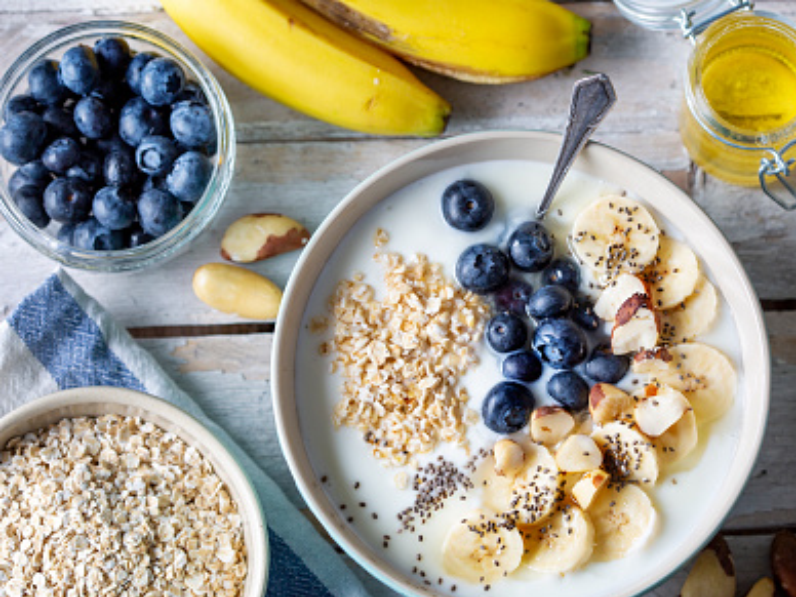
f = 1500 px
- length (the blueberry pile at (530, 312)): 8.0 centimeters.
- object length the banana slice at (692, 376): 3.2 centimeters.
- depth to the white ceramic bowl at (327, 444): 49.1 centimeters.
